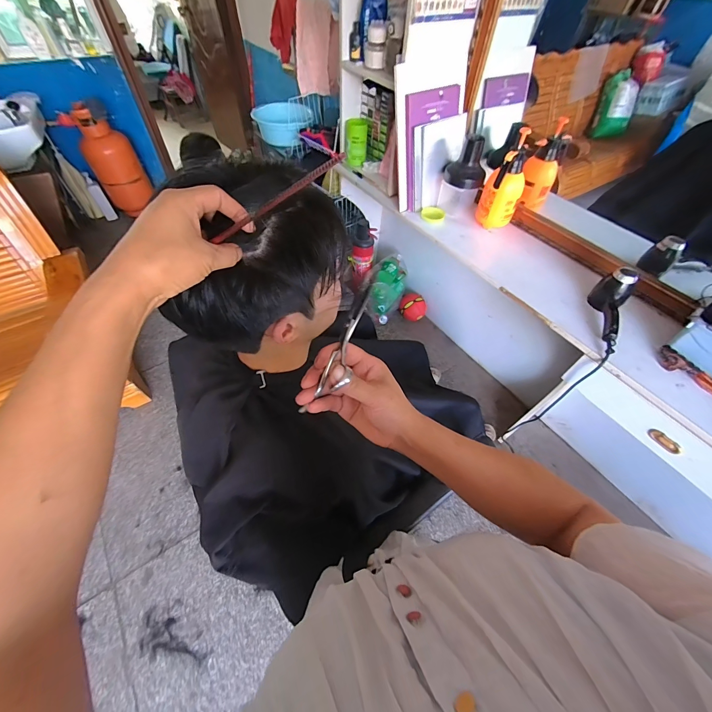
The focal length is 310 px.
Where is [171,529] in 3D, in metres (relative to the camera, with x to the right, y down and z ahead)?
(-0.708, 0.665, 1.201)

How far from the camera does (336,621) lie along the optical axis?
229 millimetres

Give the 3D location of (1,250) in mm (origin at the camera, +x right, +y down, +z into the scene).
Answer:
(-1571, -466, 1388)

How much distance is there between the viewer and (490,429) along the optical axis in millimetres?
1473

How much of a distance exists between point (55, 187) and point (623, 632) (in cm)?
277.0

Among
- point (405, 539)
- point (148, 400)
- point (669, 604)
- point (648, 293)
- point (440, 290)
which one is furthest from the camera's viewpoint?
point (440, 290)

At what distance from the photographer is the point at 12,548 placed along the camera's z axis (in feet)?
0.517

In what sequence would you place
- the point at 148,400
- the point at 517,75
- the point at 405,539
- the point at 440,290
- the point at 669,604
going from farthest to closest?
the point at 440,290, the point at 148,400, the point at 517,75, the point at 405,539, the point at 669,604

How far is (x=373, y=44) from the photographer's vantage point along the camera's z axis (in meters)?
1.103

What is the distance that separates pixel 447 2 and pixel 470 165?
0.443 m

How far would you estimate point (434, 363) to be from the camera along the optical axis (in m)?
1.754

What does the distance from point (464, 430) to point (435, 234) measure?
72.2cm

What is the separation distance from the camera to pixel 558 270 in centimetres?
106.1

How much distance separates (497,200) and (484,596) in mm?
1184

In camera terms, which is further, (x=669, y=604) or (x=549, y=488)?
(x=549, y=488)

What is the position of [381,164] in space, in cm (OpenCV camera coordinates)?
(11.2, -84.0, 137.2)

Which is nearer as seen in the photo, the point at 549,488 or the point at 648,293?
the point at 549,488

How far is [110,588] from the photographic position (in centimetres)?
110.1

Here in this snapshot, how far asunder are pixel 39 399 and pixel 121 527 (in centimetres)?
141.0

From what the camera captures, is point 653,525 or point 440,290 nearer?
point 653,525

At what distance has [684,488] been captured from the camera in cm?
110.2

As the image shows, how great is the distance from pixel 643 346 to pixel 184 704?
1.693 m

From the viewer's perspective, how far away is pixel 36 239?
53.16 inches
